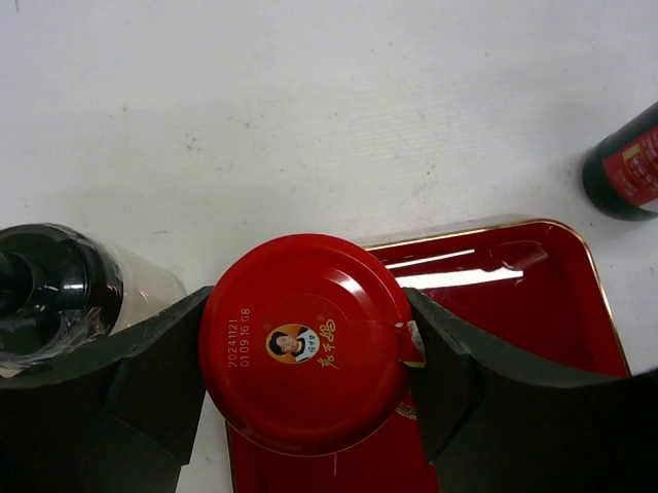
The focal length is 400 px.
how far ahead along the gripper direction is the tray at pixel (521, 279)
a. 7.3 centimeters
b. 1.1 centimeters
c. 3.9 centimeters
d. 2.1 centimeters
a
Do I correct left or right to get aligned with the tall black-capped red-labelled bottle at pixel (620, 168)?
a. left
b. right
b
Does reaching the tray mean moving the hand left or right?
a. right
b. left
a
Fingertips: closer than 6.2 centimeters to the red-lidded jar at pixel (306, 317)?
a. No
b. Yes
b
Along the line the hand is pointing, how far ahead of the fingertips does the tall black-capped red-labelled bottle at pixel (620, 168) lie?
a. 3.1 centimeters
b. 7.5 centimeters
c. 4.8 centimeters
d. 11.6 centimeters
d
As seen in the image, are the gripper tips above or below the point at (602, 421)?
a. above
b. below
a
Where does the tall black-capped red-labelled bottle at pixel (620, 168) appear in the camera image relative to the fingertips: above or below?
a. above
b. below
a
